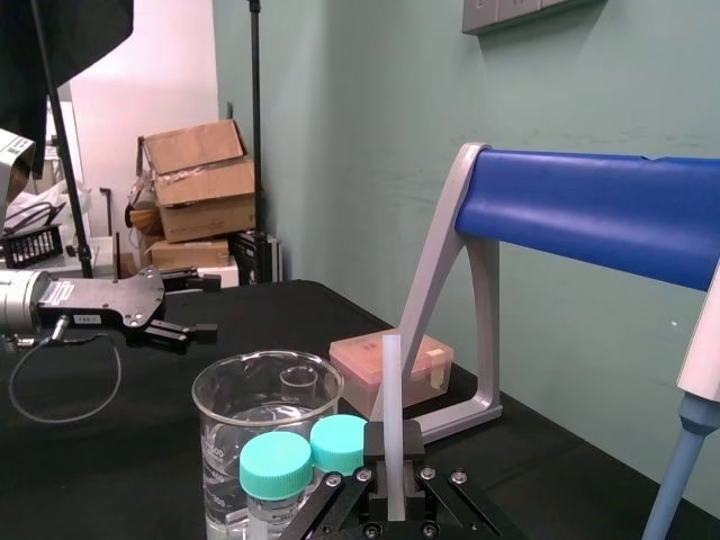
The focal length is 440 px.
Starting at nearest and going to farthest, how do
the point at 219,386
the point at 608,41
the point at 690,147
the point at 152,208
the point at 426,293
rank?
the point at 219,386 → the point at 426,293 → the point at 690,147 → the point at 608,41 → the point at 152,208

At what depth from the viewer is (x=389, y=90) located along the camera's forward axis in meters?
1.090

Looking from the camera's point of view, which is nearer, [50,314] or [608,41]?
[50,314]

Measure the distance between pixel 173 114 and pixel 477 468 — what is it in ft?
8.512

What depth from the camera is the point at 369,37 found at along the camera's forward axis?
113.8 centimetres

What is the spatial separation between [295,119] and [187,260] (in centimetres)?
70.2

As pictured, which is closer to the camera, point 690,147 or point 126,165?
point 690,147

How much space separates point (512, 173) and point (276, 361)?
0.730ft

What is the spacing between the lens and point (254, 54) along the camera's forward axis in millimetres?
1130

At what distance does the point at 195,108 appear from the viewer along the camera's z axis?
2493mm

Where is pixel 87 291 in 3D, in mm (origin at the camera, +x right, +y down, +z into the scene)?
(-253, 14, 401)

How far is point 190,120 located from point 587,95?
92.24 inches

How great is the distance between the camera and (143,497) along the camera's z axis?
338 mm

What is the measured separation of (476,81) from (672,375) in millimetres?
606

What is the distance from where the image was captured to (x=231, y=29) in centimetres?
216.6

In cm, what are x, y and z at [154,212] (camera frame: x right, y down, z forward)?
(-99.3, -30.8, 208.7)

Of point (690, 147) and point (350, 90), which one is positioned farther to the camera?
point (350, 90)

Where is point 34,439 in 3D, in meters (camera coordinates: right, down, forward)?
(-0.300, 0.148, 0.399)

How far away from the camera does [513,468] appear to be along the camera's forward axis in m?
0.391

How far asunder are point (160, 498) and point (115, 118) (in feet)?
8.226

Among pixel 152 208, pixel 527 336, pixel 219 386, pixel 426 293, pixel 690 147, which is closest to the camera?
pixel 219 386

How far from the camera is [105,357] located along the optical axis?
0.555 metres

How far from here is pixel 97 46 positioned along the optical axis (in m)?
1.090
